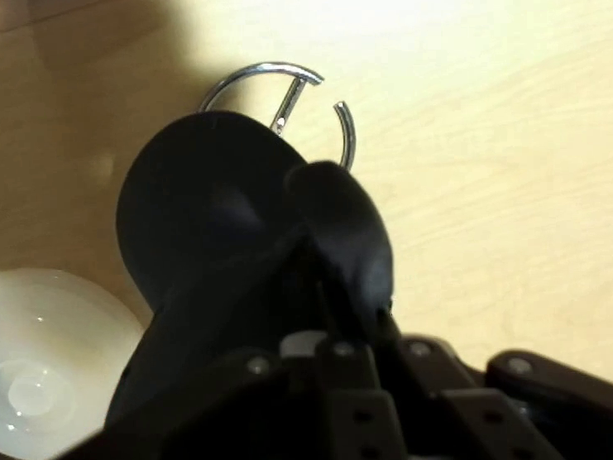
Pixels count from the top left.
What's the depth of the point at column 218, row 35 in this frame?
46.0 cm
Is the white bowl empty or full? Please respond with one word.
Empty
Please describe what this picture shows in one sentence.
The picture shows a black gripper above a light wood-grain surface, with a curved, shiny metal object partly hidden behind it and a white bowl at the left edge.
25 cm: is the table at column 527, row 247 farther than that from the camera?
yes
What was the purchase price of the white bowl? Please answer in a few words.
The photo cannot tell.
